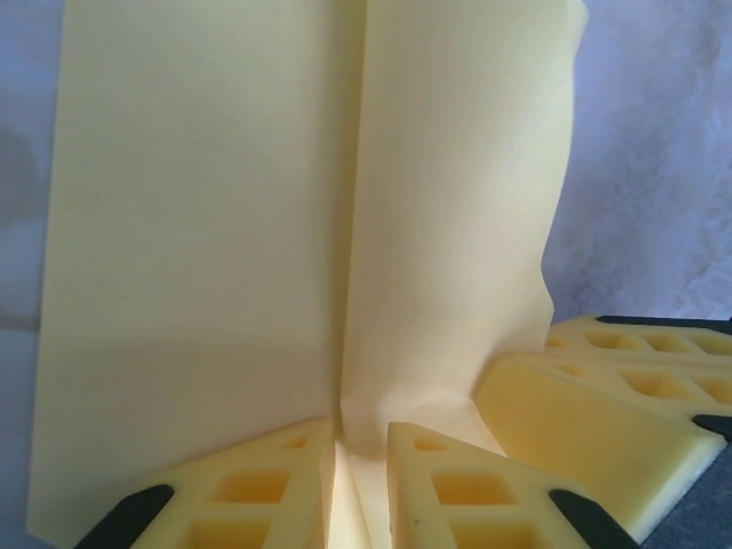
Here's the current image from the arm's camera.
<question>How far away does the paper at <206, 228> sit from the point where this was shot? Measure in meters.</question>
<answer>Approximately 0.065 meters.</answer>
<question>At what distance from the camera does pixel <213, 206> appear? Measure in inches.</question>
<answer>Pixel <213, 206> sits about 2.5 inches away.</answer>
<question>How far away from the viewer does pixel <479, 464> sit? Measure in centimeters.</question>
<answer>The camera is 7.1 centimeters from pixel <479, 464>.</answer>
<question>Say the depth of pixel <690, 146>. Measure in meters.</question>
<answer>Close to 0.165 meters.</answer>
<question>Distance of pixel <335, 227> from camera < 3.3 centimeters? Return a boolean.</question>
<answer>false</answer>
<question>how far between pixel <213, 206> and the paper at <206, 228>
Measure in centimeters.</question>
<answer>My estimate is 0.3 centimeters.</answer>
